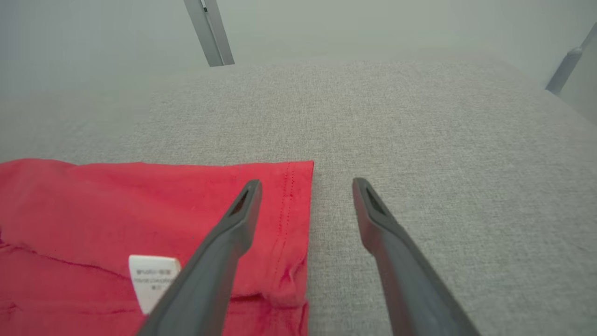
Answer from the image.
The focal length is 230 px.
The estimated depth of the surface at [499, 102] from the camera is 22.5 centimetres.
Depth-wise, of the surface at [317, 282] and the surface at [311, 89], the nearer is the surface at [317, 282].
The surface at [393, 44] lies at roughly 60.1 centimetres from the camera.
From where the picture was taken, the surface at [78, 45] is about 62.8 centimetres away.
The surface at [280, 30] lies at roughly 59.0 centimetres from the camera.
